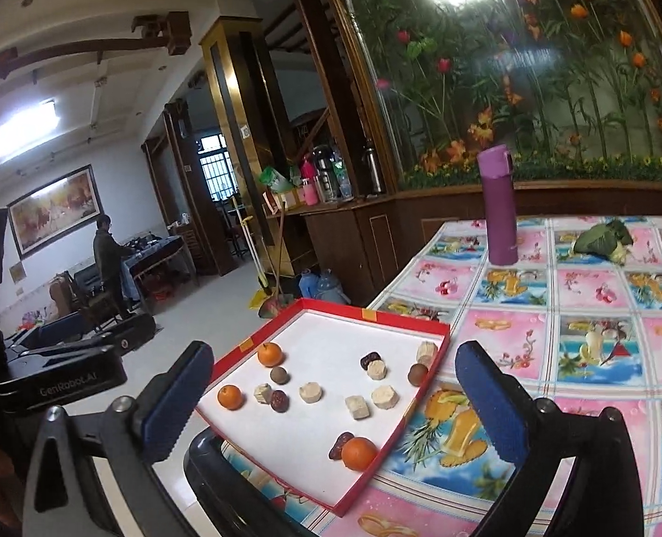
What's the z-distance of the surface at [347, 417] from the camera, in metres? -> around 0.281 metres
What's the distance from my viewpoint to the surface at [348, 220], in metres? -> around 1.672 metres
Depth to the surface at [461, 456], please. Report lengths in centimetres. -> around 20.1 centimetres
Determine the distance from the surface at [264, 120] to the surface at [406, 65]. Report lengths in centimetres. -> around 128.6 centimetres
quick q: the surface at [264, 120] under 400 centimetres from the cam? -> yes
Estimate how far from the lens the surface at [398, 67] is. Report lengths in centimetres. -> around 126.6 centimetres
